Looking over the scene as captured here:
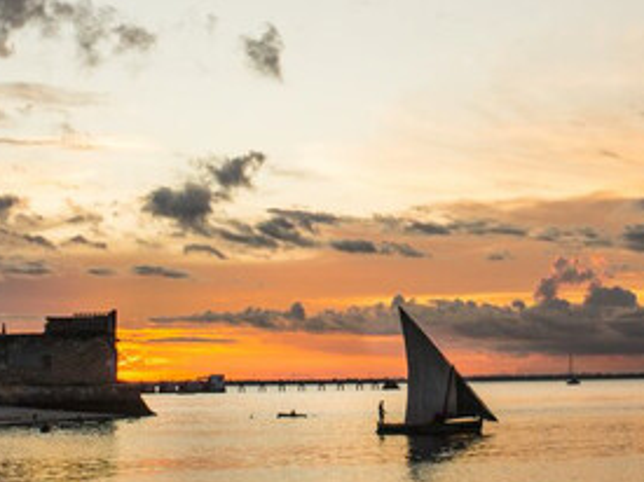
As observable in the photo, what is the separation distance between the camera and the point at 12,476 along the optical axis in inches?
3074

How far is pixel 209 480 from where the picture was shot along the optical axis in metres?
77.3

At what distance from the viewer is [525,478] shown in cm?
7432

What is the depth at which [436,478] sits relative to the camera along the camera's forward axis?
2965 inches

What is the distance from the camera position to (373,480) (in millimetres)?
74916

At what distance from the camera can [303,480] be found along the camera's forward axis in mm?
76393
